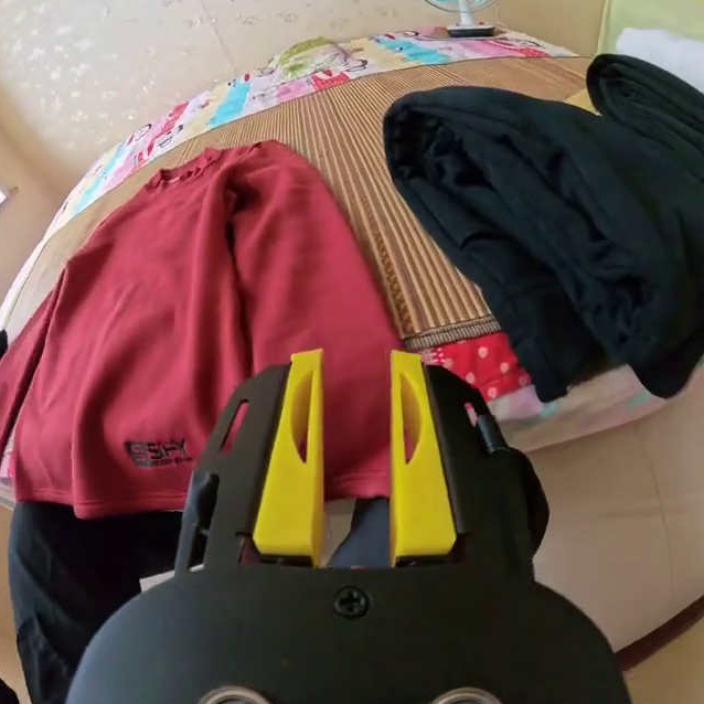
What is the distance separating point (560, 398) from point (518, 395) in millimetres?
32

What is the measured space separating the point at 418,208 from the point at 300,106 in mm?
599

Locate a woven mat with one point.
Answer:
[394, 188]

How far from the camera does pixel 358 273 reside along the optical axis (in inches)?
10.60

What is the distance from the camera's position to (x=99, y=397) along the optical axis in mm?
270

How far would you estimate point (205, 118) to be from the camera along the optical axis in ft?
2.711

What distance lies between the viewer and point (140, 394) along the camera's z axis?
0.267m

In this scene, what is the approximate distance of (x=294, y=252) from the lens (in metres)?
0.290

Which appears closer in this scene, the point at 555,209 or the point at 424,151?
the point at 555,209

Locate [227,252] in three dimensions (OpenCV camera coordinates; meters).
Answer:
(-0.133, -0.108, 0.311)

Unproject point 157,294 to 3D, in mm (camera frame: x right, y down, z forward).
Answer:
(-237, -72, 333)

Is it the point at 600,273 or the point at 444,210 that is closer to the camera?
the point at 600,273

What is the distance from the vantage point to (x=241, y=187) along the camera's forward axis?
0.372 m

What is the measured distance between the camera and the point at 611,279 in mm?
142

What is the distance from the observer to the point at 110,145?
120.6 centimetres

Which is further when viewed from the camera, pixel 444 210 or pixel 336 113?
pixel 336 113

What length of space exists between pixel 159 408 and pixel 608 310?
0.356 meters

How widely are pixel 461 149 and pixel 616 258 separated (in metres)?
0.192
